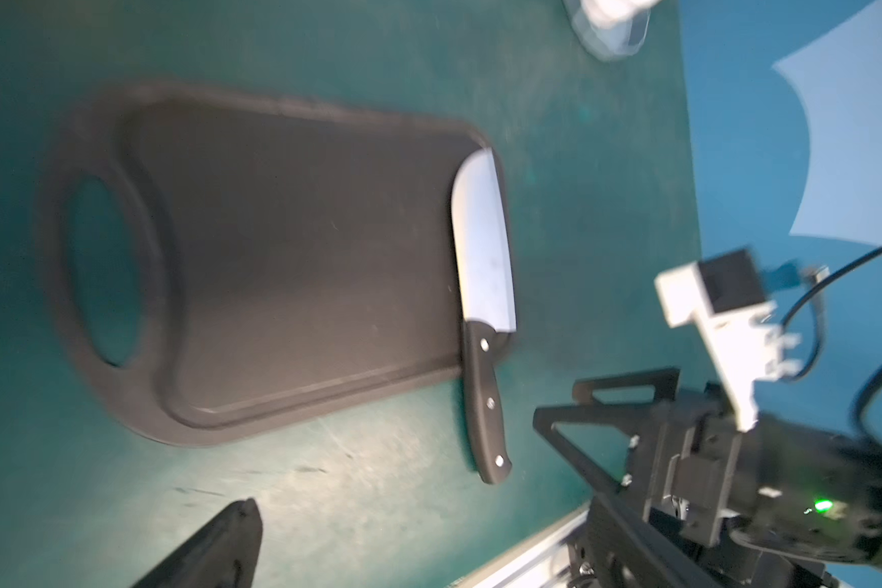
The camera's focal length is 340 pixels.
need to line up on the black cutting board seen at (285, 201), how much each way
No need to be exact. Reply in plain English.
The gripper is lined up with the black cutting board once it moves 95 mm left and 41 mm up.
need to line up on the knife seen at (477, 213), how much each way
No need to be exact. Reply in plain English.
The gripper is lined up with the knife once it moves 44 mm right and 18 mm up.
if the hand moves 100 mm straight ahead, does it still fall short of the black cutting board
Yes
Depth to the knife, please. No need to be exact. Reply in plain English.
Relative to the camera, the knife sits at a depth of 295 mm.
